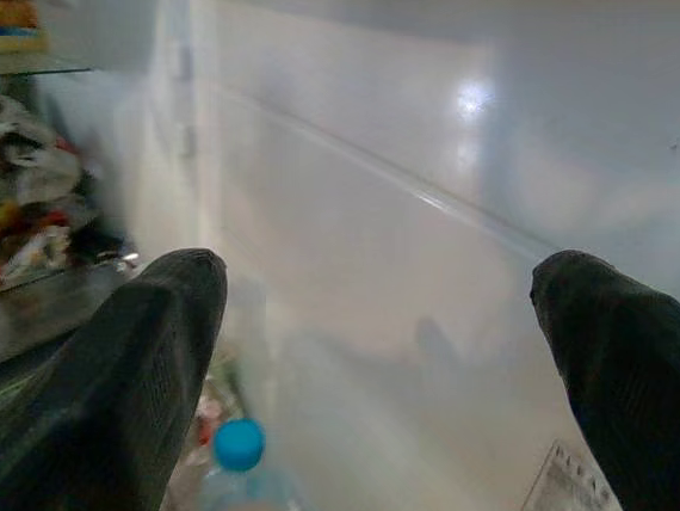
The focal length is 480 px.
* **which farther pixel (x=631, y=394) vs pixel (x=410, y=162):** Pixel (x=410, y=162).
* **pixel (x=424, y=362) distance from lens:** 13.1 inches.
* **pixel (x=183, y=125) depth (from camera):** 19.9 inches.
